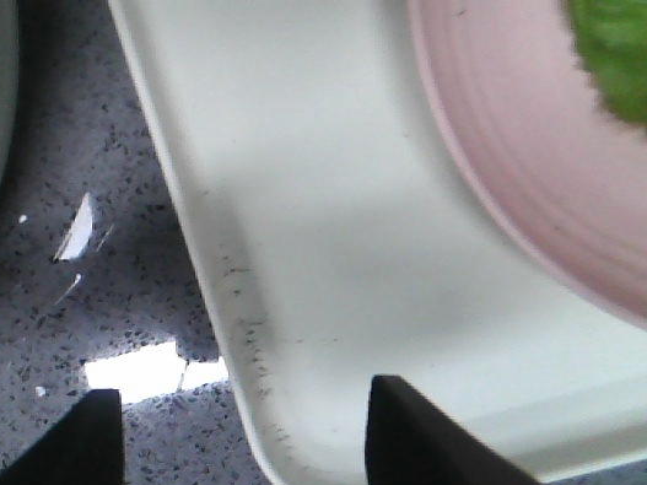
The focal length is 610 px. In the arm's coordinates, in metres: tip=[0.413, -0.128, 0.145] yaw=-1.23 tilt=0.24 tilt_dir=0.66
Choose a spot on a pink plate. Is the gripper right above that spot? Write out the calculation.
Pink plate: at (556, 168)
Going straight down, the gripper lands at: (253, 337)
Gap right in the picture ≈ 0.086 m
Gap up in the picture ≈ 0.051 m
Picture right, in the arm's axes = (cos(yaw), sin(yaw)) = (cos(-1.23), sin(-1.23)) = (0.334, -0.942)
Picture up, in the arm's axes = (-sin(yaw), cos(yaw)) = (0.942, 0.334)
Move = gap right × picture right + gap up × picture up = 0.086 × (0.334, -0.942) + 0.051 × (0.942, 0.334) = (0.077, -0.064) m
Goal = tip + move = (0.413, -0.128) + (0.077, -0.064) = (0.490, -0.192) m
Length of the move = √(0.077² + (-0.064)²) = 0.100 m
Lined up (within 0.02 m)? 0.100 ≥ 0.02, so no
